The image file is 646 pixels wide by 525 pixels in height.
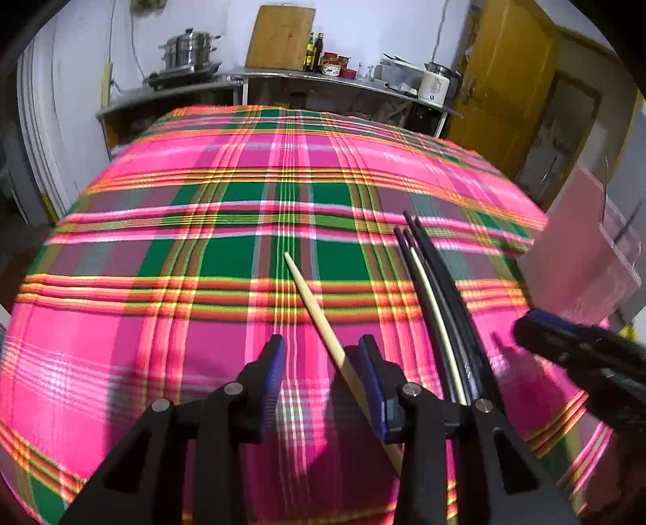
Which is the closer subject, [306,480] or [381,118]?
[306,480]

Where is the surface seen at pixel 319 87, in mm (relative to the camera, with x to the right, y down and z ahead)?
(0, -1066, 1092)

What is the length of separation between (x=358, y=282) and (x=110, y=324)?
0.163m

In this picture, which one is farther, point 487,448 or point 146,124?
point 146,124

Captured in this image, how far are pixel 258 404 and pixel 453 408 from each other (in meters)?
0.067

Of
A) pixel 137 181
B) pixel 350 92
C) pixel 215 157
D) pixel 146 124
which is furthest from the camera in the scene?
pixel 350 92

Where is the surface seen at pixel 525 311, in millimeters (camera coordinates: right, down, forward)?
(191, 31, 170)

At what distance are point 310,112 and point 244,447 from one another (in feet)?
1.649

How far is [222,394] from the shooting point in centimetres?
7.2

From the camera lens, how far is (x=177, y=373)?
0.346 feet

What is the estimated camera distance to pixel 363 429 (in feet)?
0.344

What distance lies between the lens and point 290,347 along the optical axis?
0.127 metres

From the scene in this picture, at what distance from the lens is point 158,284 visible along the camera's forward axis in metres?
0.133

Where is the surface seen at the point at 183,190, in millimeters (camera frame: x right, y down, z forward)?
(-125, -80, 195)

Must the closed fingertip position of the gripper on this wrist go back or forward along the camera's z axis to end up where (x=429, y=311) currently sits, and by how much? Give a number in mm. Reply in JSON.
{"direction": "forward", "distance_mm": 22}

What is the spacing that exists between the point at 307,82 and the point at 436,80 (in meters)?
0.688

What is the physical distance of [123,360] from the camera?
100 mm

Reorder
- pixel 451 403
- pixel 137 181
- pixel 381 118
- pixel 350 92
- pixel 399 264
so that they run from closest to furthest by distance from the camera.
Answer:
pixel 451 403
pixel 399 264
pixel 137 181
pixel 350 92
pixel 381 118

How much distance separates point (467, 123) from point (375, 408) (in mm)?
1647

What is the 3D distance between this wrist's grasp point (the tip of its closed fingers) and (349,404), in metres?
0.037

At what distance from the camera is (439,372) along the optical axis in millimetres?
128

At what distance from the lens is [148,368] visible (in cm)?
10.2

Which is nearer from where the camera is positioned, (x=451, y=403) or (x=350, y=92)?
(x=451, y=403)

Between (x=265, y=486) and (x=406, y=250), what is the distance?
0.597 feet

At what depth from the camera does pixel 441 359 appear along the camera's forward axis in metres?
0.132

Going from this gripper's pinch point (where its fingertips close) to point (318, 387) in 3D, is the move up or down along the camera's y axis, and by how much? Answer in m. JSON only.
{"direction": "down", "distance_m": 0.020}

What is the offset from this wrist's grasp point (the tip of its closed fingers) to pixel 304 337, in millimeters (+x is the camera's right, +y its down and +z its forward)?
(-8, -2, 1)
